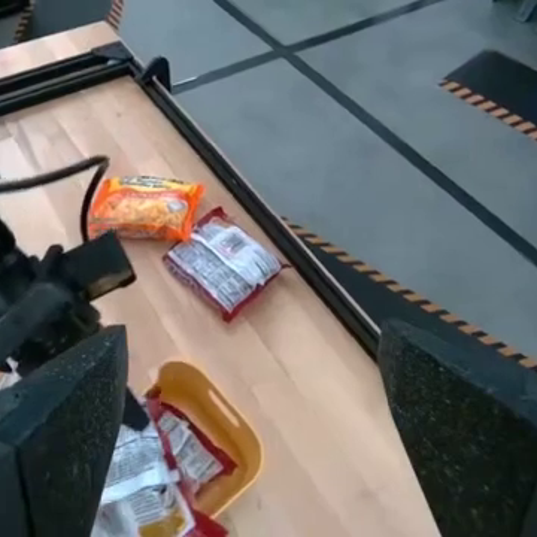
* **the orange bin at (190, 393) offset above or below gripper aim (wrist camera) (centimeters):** 26 down
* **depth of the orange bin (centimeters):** 52
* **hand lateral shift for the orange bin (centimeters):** 3 left
